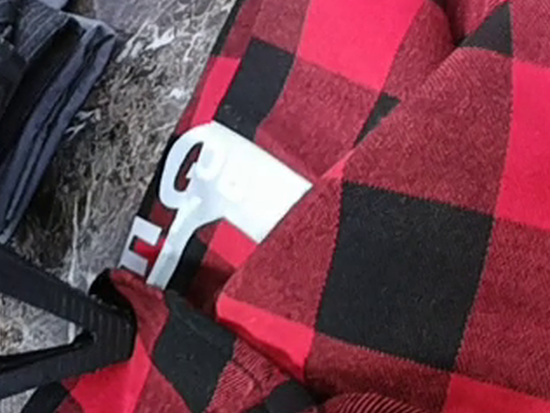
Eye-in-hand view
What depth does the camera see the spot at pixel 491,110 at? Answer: I'd estimate 13.4 cm.
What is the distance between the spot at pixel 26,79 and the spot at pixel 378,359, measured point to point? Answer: approx 24.0 cm
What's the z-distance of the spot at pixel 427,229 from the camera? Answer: It's about 14.3 cm away.
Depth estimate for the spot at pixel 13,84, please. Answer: 21.7 cm from the camera.
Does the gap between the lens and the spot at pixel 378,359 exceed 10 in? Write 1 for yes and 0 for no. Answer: 0
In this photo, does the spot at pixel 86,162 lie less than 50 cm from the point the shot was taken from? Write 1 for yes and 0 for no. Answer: 1
